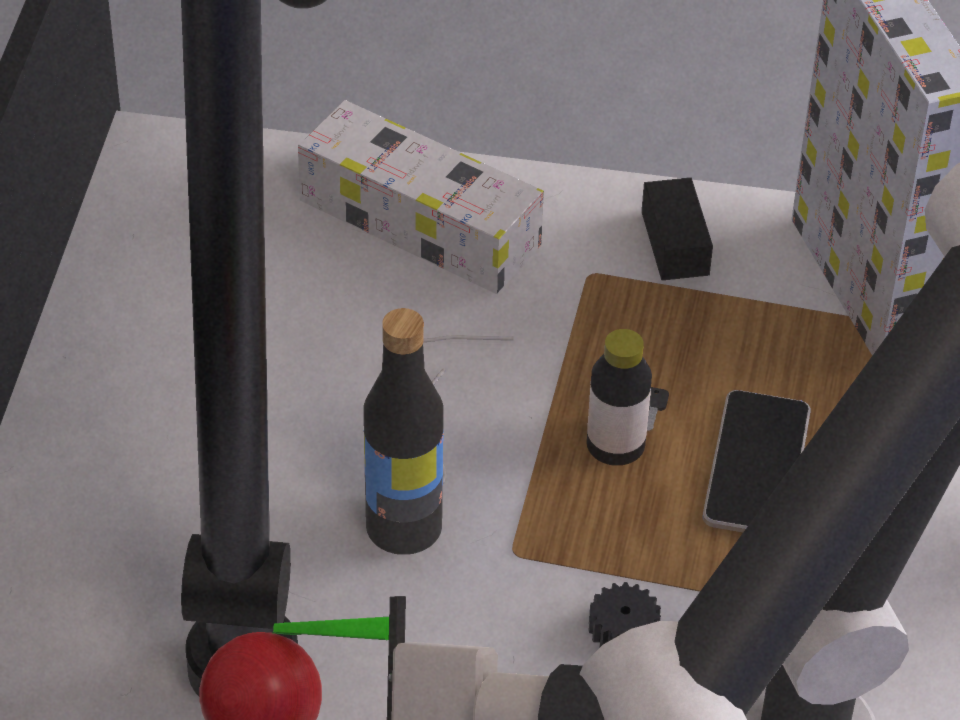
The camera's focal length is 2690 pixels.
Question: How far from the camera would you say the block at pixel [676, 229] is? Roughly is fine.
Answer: around 2.3 metres

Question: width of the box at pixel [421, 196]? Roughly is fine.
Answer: around 0.1 metres

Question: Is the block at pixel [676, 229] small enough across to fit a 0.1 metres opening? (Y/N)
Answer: Y

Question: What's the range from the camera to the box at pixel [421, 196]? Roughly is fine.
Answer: around 2.3 metres

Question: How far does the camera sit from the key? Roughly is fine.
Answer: around 2.2 metres

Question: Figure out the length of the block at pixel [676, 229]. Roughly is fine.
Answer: around 0.1 metres

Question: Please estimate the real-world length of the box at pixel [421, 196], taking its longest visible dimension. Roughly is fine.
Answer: around 0.2 metres

